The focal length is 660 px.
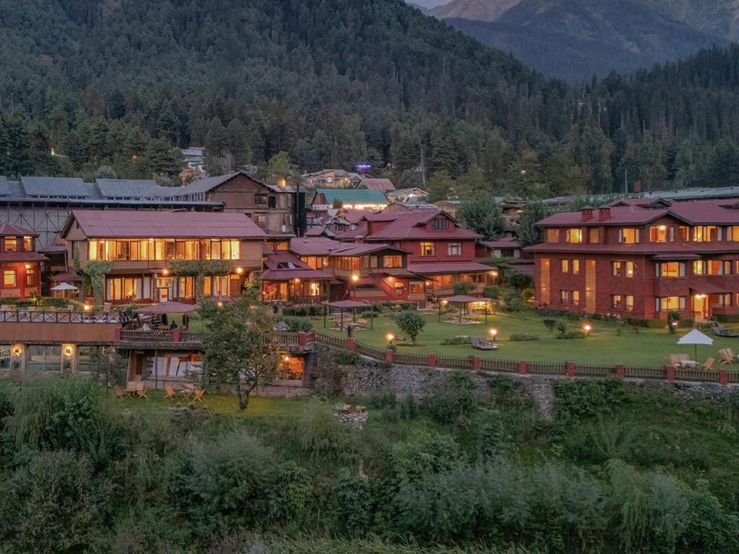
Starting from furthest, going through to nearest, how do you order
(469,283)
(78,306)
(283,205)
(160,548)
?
(283,205) > (469,283) > (78,306) > (160,548)

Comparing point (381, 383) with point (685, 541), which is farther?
point (381, 383)

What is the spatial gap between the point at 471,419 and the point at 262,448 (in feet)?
29.3

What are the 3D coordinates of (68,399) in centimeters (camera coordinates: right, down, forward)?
(-1108, 454, 2359)

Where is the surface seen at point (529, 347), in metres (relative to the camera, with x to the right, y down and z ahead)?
(7.79, 3.46, 34.41)

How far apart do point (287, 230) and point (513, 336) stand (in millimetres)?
35234

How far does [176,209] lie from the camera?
64.1m

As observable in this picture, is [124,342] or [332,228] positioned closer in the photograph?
[124,342]

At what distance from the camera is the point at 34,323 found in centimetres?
3009

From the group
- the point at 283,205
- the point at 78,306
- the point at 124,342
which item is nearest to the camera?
the point at 124,342

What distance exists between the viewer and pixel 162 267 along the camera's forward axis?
4368cm

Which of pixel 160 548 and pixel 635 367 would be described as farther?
pixel 635 367

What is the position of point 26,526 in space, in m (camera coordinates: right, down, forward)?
(-11.08, 8.08, 20.76)

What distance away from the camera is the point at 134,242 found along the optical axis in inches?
1727

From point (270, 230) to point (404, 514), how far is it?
45.3 metres

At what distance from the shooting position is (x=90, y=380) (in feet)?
86.2

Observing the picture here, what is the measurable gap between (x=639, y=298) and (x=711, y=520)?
21304 millimetres

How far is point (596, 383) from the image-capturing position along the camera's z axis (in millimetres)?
28297

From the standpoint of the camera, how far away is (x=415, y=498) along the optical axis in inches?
868

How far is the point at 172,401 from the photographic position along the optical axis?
28.3m

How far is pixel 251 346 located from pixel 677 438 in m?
16.8

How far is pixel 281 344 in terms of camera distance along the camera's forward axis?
31.1 m

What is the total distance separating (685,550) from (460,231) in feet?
111
